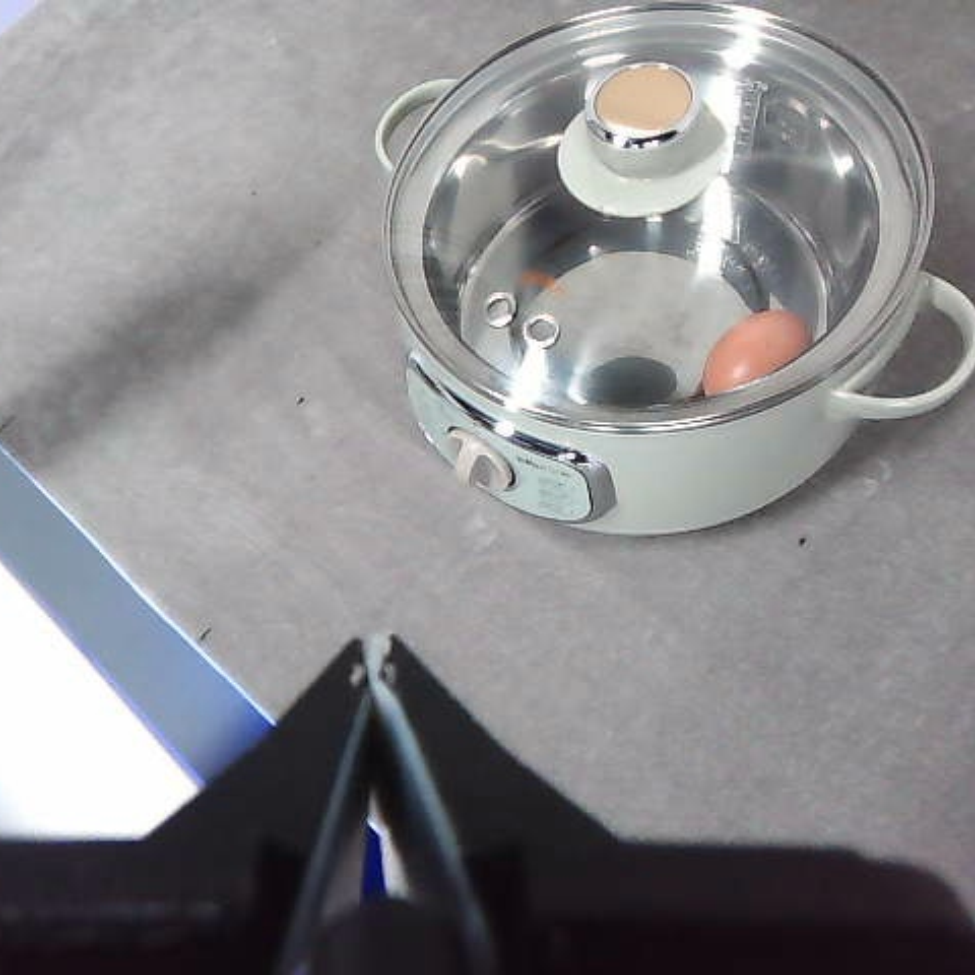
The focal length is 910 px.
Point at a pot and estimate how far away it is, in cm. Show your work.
Location: (685, 458)
Edges: (407, 345), (934, 178)
Span in pixels = sqrt((934 - 407)^2 + (345 - 178)^2) = 553 px
Actual span: about 23.6 cm
Distance = focal length * actual span / span in pixels = 910 * 23.6 / 553 = 38.8 cm
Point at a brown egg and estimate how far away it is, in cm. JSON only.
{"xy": [756, 350], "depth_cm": 42.7}
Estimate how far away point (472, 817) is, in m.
0.082
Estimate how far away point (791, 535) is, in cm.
47.9
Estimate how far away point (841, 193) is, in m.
0.433
